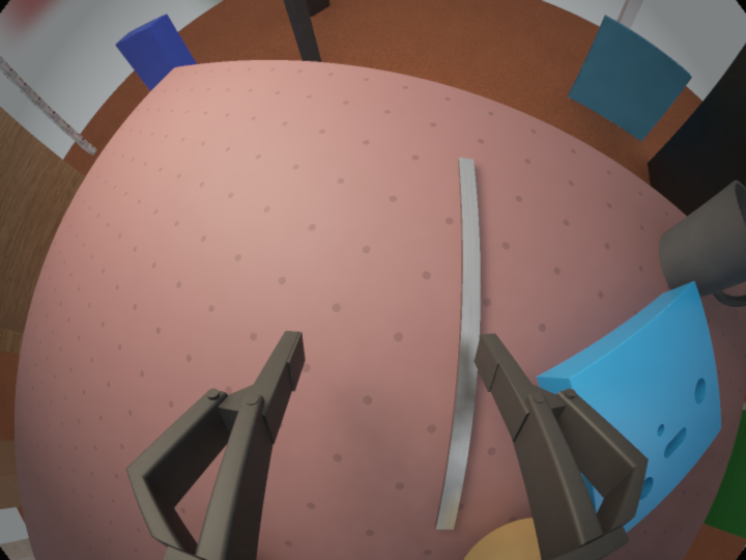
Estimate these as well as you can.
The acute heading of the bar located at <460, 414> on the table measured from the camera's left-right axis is 84 deg.
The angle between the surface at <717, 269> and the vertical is 1 deg.
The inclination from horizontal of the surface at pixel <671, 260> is 89 deg.
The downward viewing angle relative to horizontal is 73 deg.
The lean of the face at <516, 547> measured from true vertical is 0 deg.
